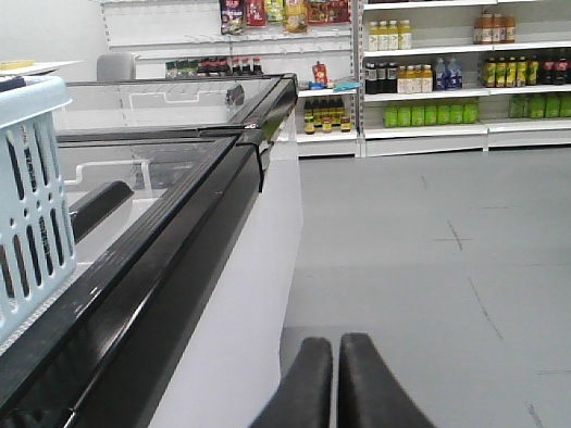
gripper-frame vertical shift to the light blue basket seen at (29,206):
0.043 metres down
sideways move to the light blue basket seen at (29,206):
0.201 metres to the left
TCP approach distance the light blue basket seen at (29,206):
0.248 metres
